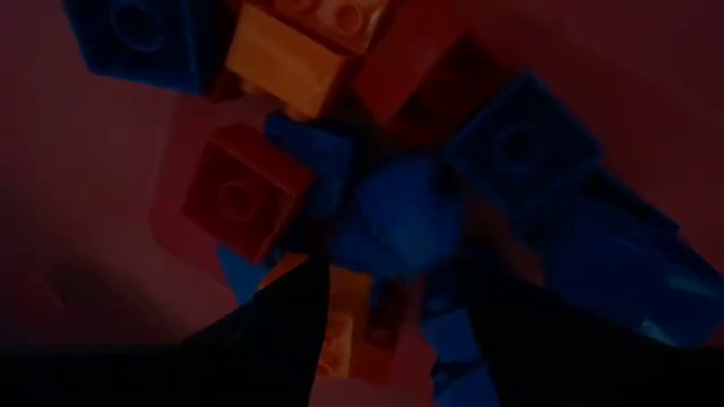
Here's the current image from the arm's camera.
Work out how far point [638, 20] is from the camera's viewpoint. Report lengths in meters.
Estimated at 0.103 m.
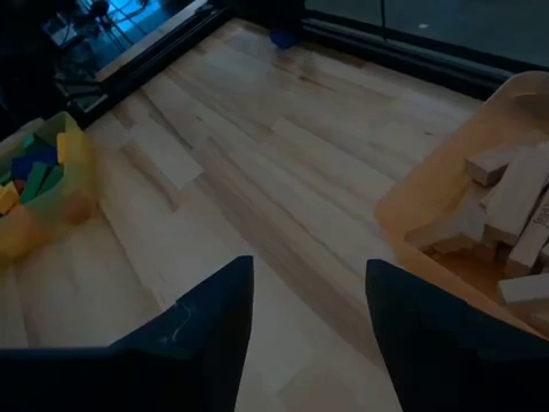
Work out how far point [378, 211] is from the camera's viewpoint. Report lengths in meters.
Estimated at 0.266 m.
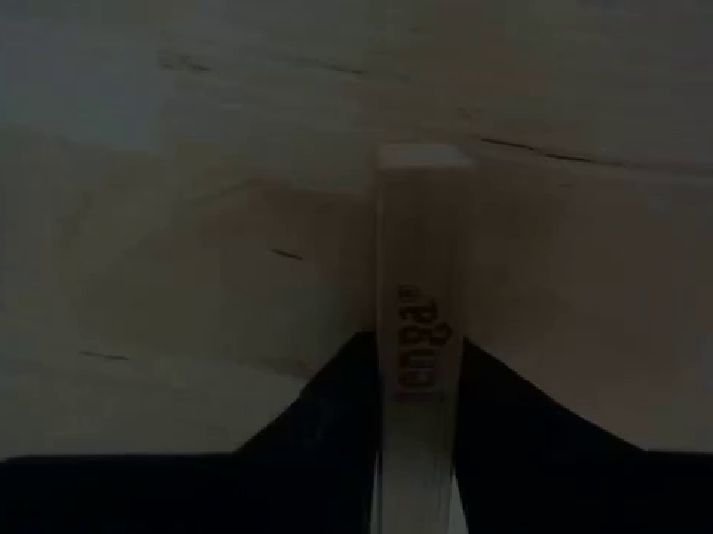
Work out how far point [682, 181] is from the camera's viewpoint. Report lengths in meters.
Estimated at 0.078 m.
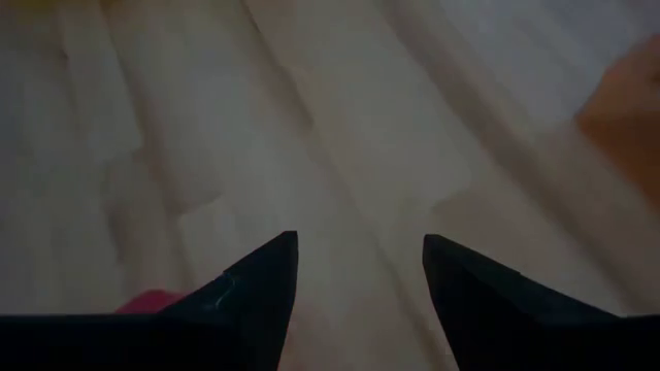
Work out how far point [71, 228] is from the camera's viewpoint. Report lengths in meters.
Estimated at 0.268 m.
